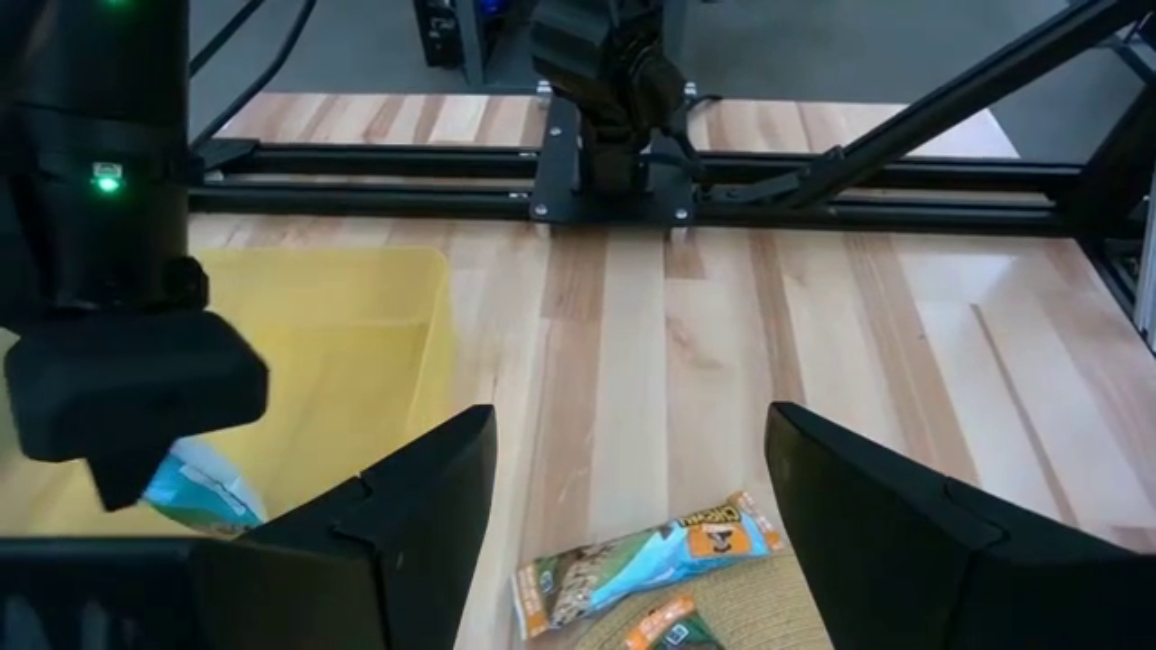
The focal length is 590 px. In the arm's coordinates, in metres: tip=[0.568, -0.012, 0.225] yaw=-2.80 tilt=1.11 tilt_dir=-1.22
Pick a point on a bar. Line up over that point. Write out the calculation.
Bar: pixel (651, 549)
Going straight down, the gripper lands: below the picture
Offset right in the picture ≈ 0.019 m
Offset up in the picture ≈ 0.059 m
Picture right, in the arm's axes = (cos(yaw), sin(yaw)) = (cos(-2.80), sin(-2.80)) = (-0.942, -0.335)
Picture up, in the arm's axes = (-sin(yaw), cos(yaw)) = (0.335, -0.942)
Move = offset right · picture right + offset up · picture up = 0.019 · (-0.942, -0.335) + 0.059 · (0.335, -0.942) = (0.002, -0.062) m
New position = tip + move = (0.568, -0.012) + (0.002, -0.062) = (0.570, -0.074) m
Distance to move = √(0.002² + (-0.062)²) = 0.062 m
Lined up to begin with (within 0.02 m)? 0.062 ≥ 0.02, so no
